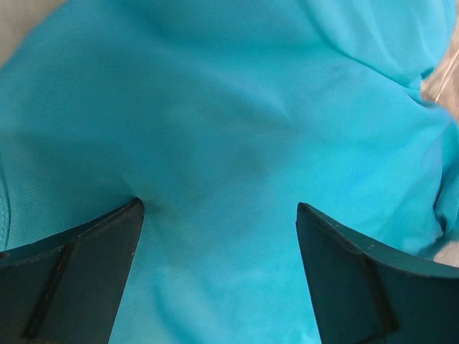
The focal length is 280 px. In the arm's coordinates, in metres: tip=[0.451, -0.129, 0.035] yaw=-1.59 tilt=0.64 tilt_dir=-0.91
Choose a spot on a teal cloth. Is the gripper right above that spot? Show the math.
Teal cloth: pixel (226, 112)
Going straight down, the gripper lands at: (205, 194)
Offset right in the picture ≈ 0.014 m
Offset up in the picture ≈ 0.045 m
Picture right, in the arm's axes = (cos(yaw), sin(yaw)) = (cos(-1.59), sin(-1.59)) = (-0.019, -1.000)
Picture up, in the arm's axes = (-sin(yaw), cos(yaw)) = (1.000, -0.019)
Move = offset right × picture right + offset up × picture up = 0.014 × (-0.019, -1.000) + 0.045 × (1.000, -0.019) = (0.045, -0.015) m
Target = tip + move = (0.451, -0.129) + (0.045, -0.015) = (0.496, -0.144) m
Distance to move = √(0.045² + (-0.015)²) = 0.047 m
Lined up (within 0.02 m)? 0.047 ≥ 0.02, so no
